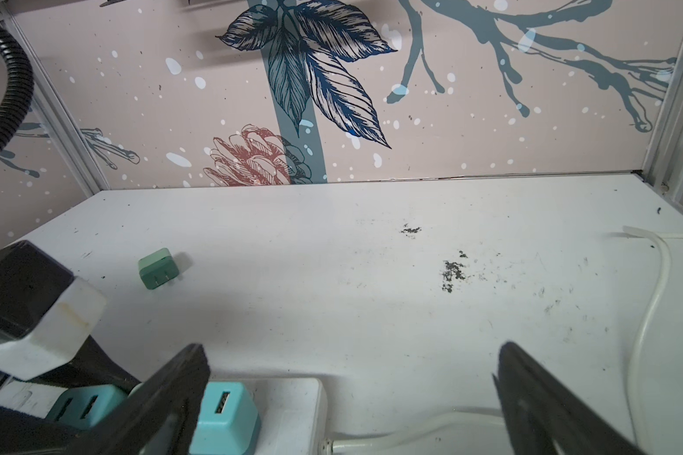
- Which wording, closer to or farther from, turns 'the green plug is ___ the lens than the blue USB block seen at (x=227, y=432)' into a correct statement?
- farther from
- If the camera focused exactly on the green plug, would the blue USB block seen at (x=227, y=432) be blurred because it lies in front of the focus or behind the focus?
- in front of the focus
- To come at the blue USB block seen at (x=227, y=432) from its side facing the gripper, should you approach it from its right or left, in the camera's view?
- right
